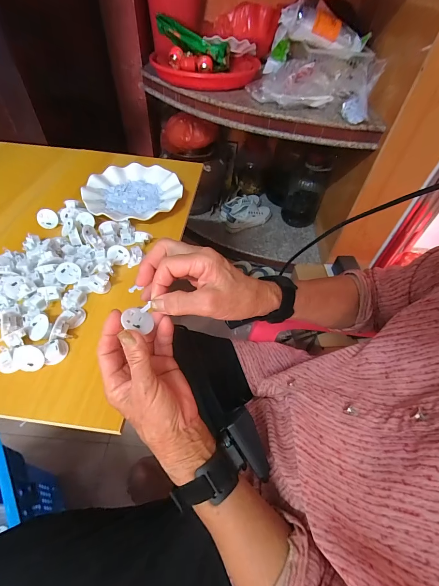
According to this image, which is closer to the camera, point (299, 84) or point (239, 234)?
point (299, 84)

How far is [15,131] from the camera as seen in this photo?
697 millimetres

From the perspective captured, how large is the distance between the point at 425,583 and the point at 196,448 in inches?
7.12

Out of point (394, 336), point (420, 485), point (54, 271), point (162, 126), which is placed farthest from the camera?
point (162, 126)

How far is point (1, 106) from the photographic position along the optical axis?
0.657m

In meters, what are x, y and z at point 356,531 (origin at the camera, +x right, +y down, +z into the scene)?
(0.106, 0.185, 0.219)

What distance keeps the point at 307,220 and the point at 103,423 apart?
1205mm

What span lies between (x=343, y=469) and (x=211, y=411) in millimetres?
224

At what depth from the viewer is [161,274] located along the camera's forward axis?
280mm

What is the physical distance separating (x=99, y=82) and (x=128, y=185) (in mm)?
821

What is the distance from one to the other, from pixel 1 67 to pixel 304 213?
3.551 ft

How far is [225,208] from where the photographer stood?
1.256 metres

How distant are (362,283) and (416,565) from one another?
0.926 feet

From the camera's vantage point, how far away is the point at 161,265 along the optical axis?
28.0cm

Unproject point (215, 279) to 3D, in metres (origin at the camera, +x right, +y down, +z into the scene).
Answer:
(-0.004, -0.013, 0.275)

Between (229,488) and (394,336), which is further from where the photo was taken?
(394,336)

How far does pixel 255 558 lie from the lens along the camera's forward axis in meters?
0.249

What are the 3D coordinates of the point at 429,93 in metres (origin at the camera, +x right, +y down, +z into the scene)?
(0.492, -0.468, 0.660)

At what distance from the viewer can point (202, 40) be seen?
2.815 feet

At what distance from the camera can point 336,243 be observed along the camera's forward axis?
1.027 m

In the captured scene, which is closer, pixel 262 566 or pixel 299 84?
pixel 262 566

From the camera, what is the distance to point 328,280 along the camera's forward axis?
1.228 feet

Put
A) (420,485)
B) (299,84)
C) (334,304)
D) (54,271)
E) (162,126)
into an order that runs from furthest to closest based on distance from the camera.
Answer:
(162,126) → (299,84) → (54,271) → (334,304) → (420,485)
